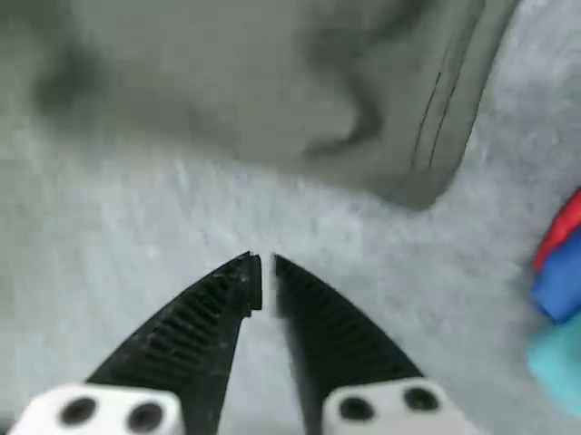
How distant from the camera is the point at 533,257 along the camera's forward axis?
0.648 ft

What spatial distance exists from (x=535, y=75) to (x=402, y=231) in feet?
0.271

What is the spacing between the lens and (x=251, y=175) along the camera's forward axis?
188mm

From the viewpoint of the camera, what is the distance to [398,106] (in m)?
0.169

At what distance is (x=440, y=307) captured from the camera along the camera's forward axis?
21.6 centimetres

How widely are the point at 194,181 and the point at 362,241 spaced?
3.35 inches

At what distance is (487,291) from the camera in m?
0.210

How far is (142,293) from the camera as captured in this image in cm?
22.5

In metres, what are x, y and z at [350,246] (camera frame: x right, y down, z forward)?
(0.032, 0.018, 0.202)

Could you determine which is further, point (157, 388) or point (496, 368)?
point (496, 368)

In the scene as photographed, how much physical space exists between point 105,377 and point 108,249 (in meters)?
0.144

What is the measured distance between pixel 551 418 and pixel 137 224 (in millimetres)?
270

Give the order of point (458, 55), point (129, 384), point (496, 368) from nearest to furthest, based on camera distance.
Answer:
point (129, 384), point (458, 55), point (496, 368)

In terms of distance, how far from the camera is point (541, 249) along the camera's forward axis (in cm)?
18.5

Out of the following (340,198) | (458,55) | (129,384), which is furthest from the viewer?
(340,198)

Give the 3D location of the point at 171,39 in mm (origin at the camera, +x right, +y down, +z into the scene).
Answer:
(-44, -67, 162)

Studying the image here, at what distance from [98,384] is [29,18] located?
0.151m

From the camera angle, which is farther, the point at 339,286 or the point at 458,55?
the point at 339,286

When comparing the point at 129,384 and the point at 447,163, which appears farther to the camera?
the point at 447,163

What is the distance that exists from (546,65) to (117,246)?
0.680ft

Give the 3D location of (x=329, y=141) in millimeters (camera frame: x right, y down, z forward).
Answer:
(19, -30, 178)

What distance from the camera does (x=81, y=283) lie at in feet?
0.736

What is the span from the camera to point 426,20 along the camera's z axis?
153 millimetres
